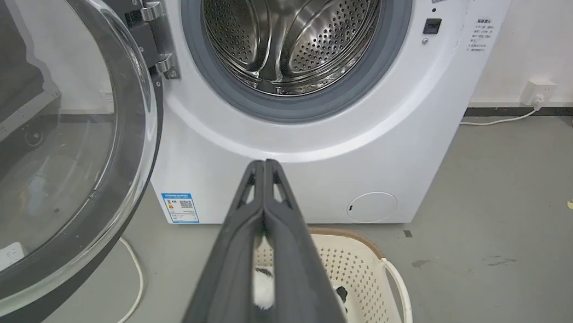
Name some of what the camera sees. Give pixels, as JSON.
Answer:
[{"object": "door", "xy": [27, 143]}]

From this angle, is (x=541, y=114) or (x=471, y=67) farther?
(x=541, y=114)

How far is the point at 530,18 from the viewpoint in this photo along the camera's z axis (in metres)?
0.87

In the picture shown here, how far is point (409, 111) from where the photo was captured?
47.0 centimetres

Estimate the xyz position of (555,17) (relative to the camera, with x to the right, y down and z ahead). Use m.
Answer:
(0.904, -0.482, 0.870)

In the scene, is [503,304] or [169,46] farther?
[503,304]

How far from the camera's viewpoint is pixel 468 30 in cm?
38.3

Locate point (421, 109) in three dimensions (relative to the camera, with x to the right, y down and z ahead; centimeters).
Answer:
(23.0, -8.8, 46.6)

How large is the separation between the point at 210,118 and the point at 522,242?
0.80 meters

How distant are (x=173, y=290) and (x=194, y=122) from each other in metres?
0.37

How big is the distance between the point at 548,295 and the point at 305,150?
1.982ft

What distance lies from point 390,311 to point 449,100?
354 millimetres

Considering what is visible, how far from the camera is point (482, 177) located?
2.773 ft

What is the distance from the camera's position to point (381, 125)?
49.9 centimetres

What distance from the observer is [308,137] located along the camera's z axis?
517 millimetres

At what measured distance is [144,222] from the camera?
0.69m

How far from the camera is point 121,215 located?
279 millimetres

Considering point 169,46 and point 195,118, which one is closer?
point 169,46
